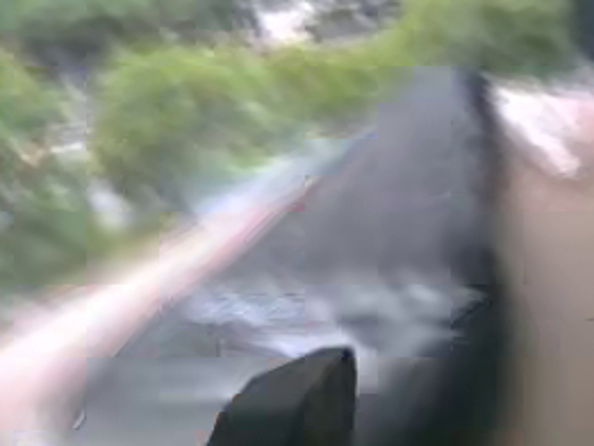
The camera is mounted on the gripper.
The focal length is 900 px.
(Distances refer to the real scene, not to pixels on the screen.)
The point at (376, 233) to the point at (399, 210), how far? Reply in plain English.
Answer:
Straight-line distance, the point at (376, 233) to the point at (399, 210): 26 mm.
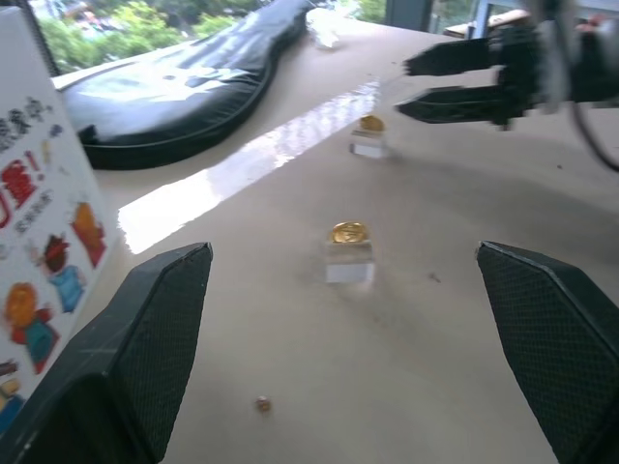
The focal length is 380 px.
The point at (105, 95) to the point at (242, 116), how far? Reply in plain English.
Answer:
Straight-line distance, the point at (105, 95) to the point at (242, 116): 145 mm.
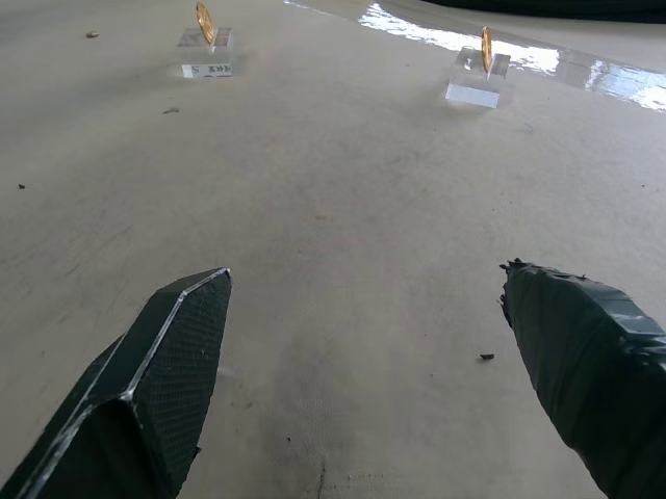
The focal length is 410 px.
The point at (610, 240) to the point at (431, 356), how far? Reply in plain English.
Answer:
Straight-line distance, the point at (610, 240) to the point at (431, 356): 94 mm.
